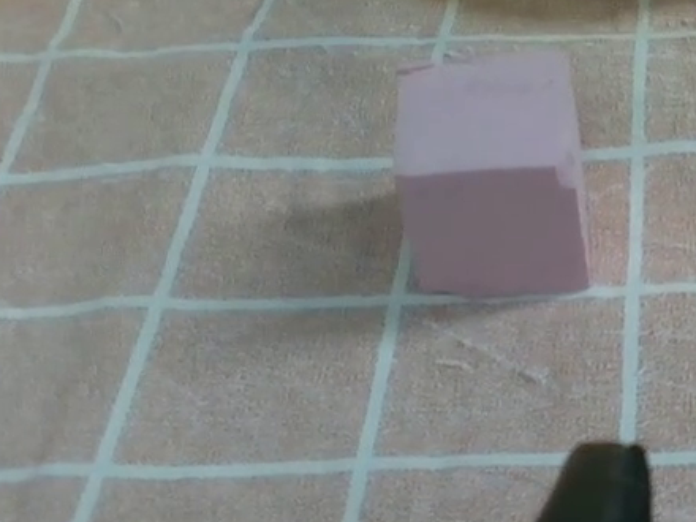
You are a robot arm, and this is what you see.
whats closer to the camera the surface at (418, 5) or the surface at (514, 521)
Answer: The surface at (514, 521).
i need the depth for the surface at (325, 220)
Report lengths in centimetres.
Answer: It's about 32.0 centimetres away.
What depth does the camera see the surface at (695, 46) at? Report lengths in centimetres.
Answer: About 33.1 centimetres.
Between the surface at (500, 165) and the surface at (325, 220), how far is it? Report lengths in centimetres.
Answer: About 6.3 centimetres, straight-line.
